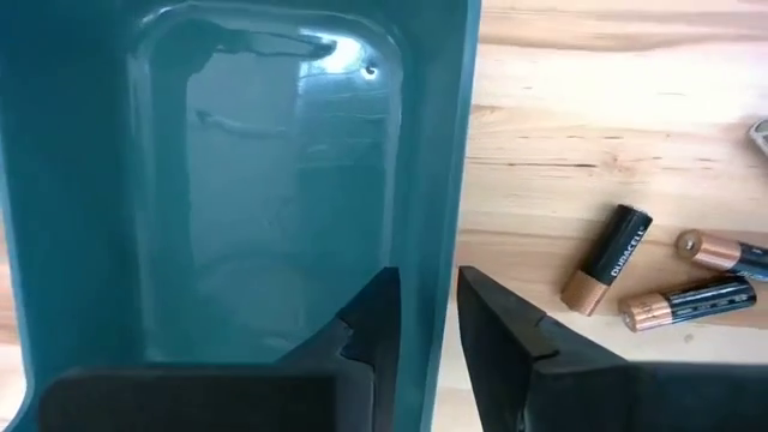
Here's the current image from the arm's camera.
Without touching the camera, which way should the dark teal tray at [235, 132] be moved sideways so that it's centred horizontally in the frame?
right
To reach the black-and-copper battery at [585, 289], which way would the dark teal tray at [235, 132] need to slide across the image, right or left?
right
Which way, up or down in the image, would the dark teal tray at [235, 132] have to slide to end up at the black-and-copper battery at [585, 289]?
down
